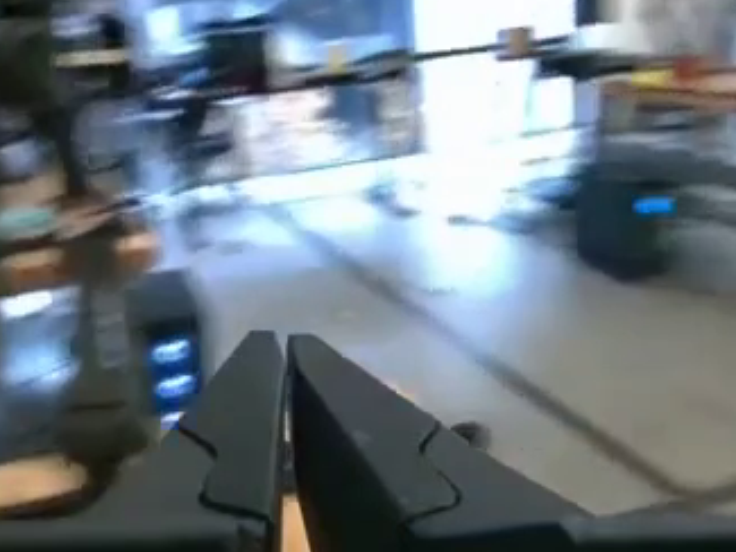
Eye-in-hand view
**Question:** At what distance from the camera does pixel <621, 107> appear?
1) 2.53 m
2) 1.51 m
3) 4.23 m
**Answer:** 3)

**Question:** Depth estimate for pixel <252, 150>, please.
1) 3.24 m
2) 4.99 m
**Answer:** 2)

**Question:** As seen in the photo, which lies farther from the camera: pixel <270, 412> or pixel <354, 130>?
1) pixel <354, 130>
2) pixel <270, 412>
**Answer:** 1)

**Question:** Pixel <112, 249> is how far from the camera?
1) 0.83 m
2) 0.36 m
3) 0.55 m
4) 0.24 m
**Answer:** 1)

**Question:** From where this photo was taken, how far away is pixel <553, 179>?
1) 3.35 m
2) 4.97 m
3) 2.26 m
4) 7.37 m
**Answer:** 2)

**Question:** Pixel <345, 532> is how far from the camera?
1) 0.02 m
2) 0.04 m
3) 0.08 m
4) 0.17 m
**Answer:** 3)

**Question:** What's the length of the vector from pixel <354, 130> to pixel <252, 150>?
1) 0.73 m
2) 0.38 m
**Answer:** 1)

